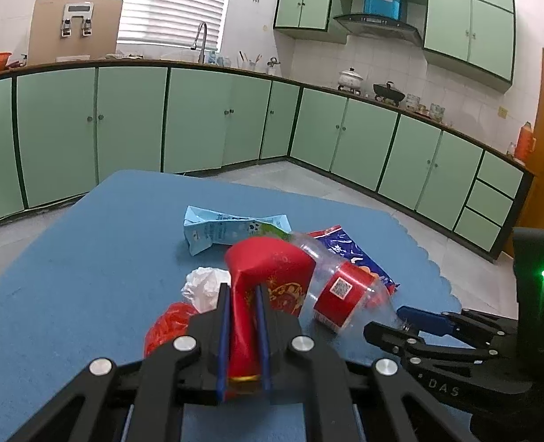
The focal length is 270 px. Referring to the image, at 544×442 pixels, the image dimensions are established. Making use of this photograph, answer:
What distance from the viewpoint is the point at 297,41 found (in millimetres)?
2647

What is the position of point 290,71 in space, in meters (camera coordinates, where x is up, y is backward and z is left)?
(1.728, -2.821, -0.248)

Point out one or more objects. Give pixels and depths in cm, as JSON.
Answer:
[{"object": "bottle", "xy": [339, 295], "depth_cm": 20.7}, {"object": "red paper bag", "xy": [268, 263], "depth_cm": 11.9}]

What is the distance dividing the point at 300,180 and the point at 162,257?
6.445ft

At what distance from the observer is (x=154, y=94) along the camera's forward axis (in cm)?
129.8

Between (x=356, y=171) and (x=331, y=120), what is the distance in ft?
1.583

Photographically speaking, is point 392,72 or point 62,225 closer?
point 62,225

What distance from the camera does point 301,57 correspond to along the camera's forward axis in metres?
2.705

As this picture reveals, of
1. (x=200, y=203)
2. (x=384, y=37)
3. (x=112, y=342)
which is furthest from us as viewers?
(x=384, y=37)

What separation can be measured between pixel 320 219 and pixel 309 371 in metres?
0.375

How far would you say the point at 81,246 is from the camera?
256 mm

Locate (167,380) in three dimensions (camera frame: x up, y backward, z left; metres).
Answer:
(-0.041, -0.057, 0.026)

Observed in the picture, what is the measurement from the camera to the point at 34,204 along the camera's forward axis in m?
0.997

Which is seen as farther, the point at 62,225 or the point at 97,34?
the point at 97,34

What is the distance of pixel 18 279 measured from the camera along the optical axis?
183mm

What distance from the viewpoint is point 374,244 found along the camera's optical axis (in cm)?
39.2

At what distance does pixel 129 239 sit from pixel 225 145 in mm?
1718

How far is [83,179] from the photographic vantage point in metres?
1.189
